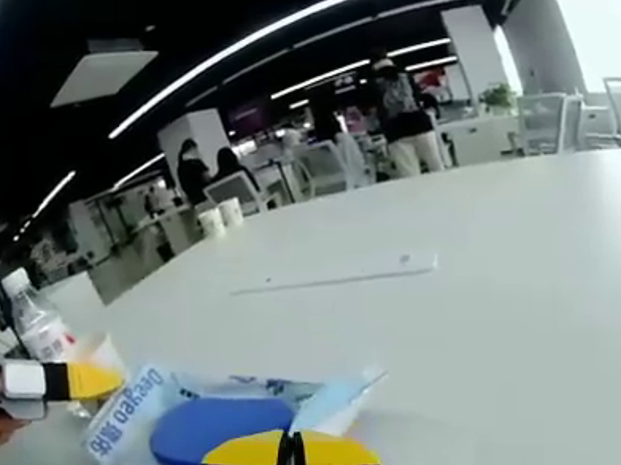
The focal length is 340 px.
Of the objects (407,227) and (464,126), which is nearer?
(407,227)

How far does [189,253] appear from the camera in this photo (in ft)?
3.124

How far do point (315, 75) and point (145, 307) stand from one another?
533.0 centimetres

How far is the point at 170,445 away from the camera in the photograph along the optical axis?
173mm

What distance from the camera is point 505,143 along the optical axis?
8.518 feet

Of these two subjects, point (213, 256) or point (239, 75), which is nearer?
point (213, 256)

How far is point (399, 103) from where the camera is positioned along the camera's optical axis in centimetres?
245.9

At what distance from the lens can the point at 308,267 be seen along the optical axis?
488 millimetres

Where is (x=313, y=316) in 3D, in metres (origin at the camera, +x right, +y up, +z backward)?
(0.004, -0.087, -0.342)

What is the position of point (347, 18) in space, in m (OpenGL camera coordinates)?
(0.593, 3.273, -4.315)

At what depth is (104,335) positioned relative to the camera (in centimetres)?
25.5

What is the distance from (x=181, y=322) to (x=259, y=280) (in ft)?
0.443

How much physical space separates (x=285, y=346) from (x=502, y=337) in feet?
0.640

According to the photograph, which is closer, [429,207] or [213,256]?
[429,207]

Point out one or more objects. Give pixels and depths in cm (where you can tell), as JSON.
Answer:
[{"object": "wipes packet", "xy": [216, 415], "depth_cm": 19.9}, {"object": "water bottle", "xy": [35, 324]}]

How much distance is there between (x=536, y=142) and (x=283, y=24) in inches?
120.27

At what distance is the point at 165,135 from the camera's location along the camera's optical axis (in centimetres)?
530.1

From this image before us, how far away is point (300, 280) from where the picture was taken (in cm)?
45.1
